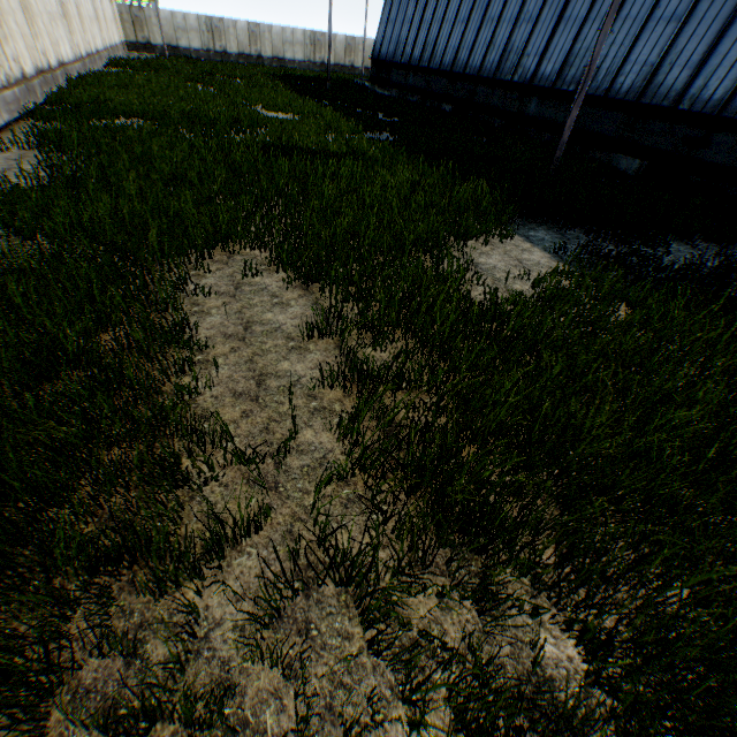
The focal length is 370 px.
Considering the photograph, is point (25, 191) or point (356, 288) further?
point (25, 191)

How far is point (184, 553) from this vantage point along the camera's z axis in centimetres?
221

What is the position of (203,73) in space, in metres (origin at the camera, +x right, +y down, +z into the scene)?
(-11.76, -21.02, 26.22)

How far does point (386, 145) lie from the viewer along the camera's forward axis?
1212 centimetres

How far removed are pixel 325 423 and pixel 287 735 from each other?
210 centimetres

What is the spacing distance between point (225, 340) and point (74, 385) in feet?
5.05

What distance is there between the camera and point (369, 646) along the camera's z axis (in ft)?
7.04

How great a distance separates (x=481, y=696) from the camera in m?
1.83

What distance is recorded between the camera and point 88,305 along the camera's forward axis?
4.05 meters

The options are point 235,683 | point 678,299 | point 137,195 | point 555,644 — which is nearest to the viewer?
point 235,683

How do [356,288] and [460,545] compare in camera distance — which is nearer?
[460,545]

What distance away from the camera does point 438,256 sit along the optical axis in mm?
5973

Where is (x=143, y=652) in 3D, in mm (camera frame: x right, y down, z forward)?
(-1266, 1596, 2072)

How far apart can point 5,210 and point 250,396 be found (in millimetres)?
5610

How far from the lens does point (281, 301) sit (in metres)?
5.00

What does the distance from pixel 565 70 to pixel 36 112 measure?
1991cm

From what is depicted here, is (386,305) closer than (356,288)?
Yes

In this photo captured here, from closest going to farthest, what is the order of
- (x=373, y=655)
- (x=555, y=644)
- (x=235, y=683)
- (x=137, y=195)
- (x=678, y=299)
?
(x=235, y=683) → (x=373, y=655) → (x=555, y=644) → (x=678, y=299) → (x=137, y=195)

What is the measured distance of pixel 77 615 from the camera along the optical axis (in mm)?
2170

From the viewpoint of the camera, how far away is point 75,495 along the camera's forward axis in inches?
98.7

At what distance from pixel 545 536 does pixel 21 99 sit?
17.5 m

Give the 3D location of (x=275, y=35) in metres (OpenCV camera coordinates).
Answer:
(-10.23, -36.78, 40.66)

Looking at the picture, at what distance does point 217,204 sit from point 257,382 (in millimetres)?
4861
